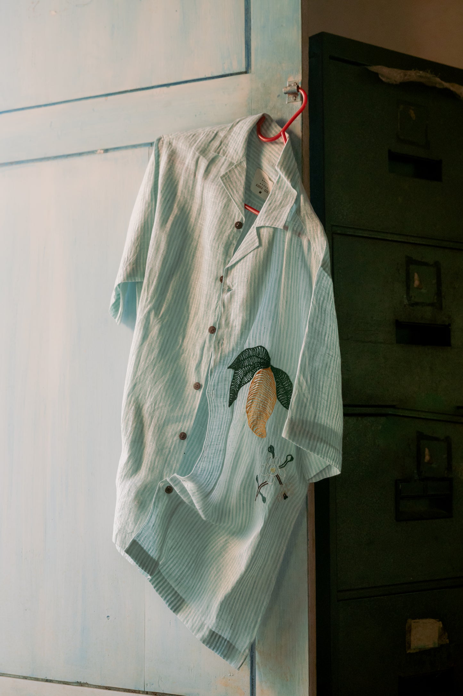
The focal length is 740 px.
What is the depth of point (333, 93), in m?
1.16
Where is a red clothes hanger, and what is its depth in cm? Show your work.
Pixel: (278, 134)
Edge pixels: (244, 207), (300, 87)
Span in pixels = √((300 - 244)² + (207 - 87)²) = 132 px
Physical span ≈ 18.2 cm
Distance = focal length × physical span / span in pixels = 740 × 18.2 / 132 = 102.0 cm
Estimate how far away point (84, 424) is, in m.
1.11
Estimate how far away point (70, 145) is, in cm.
116.4
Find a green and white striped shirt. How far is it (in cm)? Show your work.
Pixel: (223, 377)
Edge pixels: (214, 649), (235, 122)
Span in pixels = √((235 - 214)² + (649 - 122)²) = 527 px
Physical span ≈ 70.1 cm
Distance = focal length × physical span / span in pixels = 740 × 70.1 / 527 = 98.4 cm
